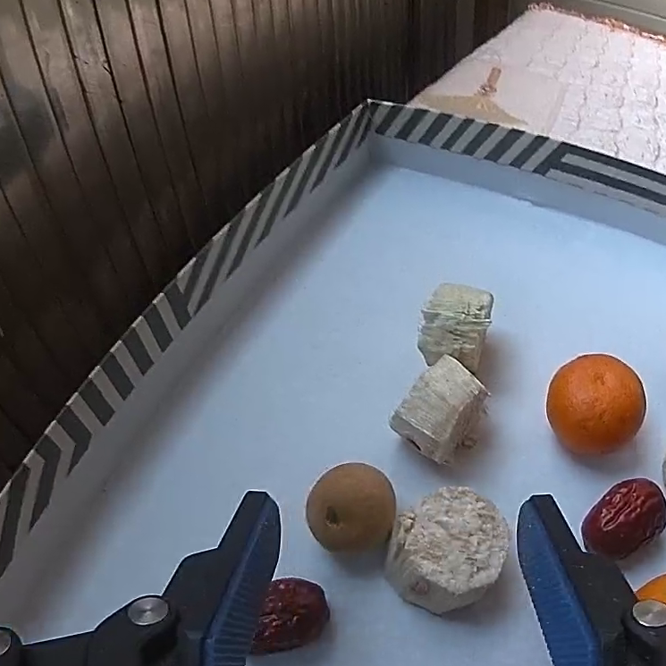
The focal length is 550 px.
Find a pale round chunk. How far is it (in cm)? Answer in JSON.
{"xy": [448, 548], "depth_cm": 13.2}
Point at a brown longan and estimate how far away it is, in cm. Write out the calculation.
Position in the image: (350, 509)
Edges: (305, 507), (396, 507)
Apparent span = 396 - 305 = 91 px
Real span ~ 2.4 cm
Depth = focal length * real span / apparent span = 550 * 2.4 / 91 = 14.5 cm
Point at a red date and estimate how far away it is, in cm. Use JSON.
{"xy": [290, 613], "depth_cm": 12.4}
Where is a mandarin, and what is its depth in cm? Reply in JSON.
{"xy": [595, 402], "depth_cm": 15.3}
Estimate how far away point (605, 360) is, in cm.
16.1
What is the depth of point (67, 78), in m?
0.21
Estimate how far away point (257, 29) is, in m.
0.32
